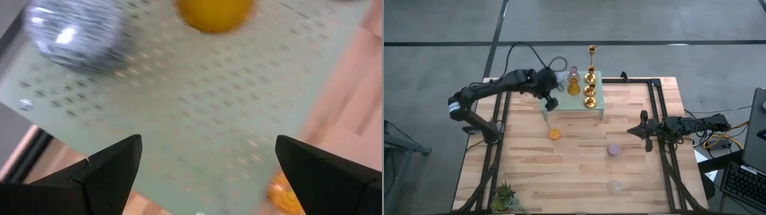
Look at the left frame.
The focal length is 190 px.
how much left or right till im lined up with the amber holder at [214, 13]
=> Right 6 mm.
What depth would a depth sensor at the camera report for the amber holder at [214, 13]?
A) 148 mm B) 572 mm C) 291 mm D) 1126 mm
=> A) 148 mm
For the hand to aim right at the amber holder at [214, 13], up or down according to its camera?
A) down B) up
=> B) up
